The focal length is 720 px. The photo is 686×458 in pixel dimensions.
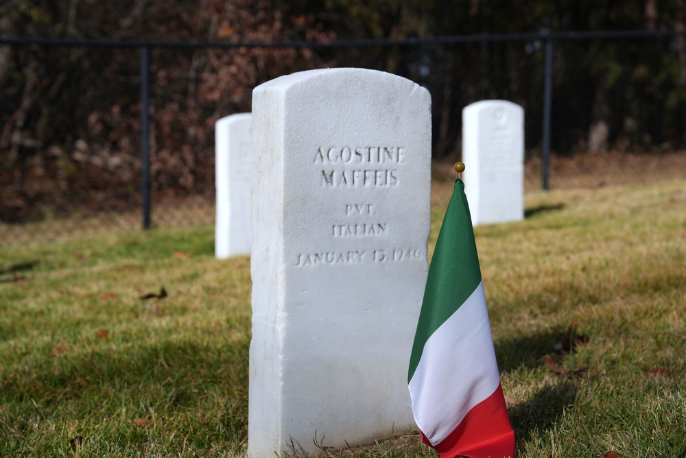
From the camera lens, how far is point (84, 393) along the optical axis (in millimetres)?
3086

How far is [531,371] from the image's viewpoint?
122 inches

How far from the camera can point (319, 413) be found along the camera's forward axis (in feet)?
8.29

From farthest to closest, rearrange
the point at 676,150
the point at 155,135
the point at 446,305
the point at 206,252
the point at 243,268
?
1. the point at 676,150
2. the point at 155,135
3. the point at 206,252
4. the point at 243,268
5. the point at 446,305

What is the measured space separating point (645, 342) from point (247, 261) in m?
3.56

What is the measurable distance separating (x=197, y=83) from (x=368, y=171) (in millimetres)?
10382

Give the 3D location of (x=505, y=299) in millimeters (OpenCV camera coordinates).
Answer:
(952, 409, 4184)

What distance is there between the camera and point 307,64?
12.1m

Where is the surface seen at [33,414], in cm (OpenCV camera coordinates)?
(-123, 74, 286)

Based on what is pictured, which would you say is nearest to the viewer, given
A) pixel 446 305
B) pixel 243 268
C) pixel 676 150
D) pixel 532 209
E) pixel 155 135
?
pixel 446 305

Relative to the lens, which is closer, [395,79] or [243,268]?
[395,79]

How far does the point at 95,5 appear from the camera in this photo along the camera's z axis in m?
12.2

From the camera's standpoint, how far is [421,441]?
2.42 metres

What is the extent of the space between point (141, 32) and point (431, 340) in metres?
11.4

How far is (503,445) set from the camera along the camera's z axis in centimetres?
230

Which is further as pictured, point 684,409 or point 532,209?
point 532,209

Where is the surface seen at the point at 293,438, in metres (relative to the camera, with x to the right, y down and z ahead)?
(-0.17, 0.72, 2.47)

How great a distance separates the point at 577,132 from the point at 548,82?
6.09 metres

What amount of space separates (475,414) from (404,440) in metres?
0.42

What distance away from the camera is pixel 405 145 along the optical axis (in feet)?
8.46

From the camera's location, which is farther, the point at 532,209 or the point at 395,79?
the point at 532,209

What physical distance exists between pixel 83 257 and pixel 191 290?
8.03ft

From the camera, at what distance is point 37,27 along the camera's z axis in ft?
38.2
